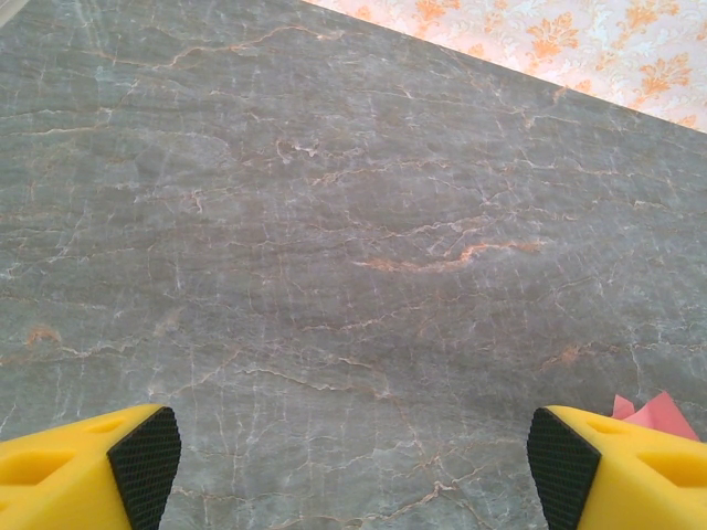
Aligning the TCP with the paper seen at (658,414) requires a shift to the right.
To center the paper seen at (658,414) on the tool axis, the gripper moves 9.3 in right and 7.0 in down.
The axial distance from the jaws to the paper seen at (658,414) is 7.3 in.
